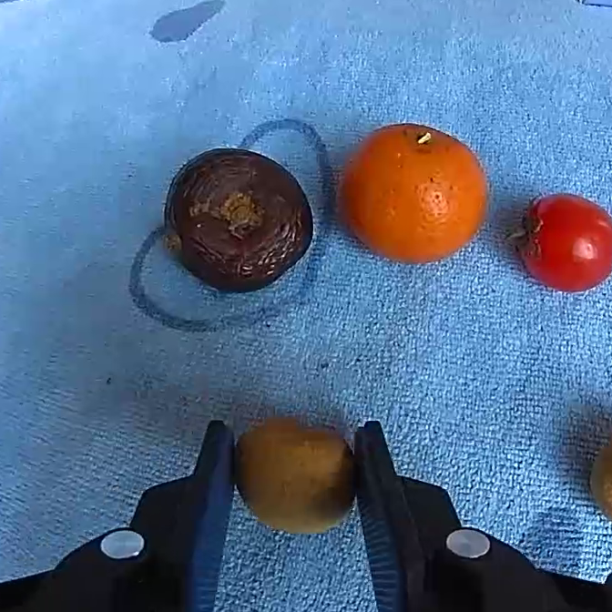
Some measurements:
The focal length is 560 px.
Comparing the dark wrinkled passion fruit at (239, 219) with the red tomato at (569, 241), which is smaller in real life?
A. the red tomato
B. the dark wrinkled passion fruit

A

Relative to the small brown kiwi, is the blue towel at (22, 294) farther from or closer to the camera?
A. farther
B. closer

A

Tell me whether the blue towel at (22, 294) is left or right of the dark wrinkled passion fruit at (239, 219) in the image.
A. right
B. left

B

